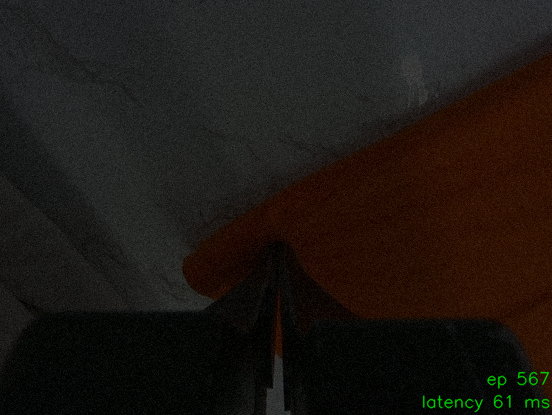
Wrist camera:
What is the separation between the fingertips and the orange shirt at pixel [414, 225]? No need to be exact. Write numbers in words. Sixty-one millimetres
